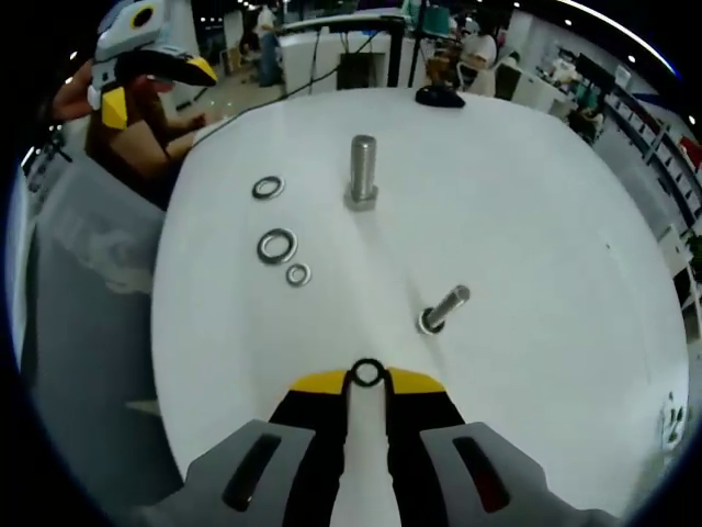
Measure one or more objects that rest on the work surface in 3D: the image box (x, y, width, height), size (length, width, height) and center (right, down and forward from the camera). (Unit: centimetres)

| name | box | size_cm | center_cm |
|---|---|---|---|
| silver metal bolt | [418, 284, 51, 50] | [1.6, 1.1, 6.0] | [5.2, 3.0, 12.9] |

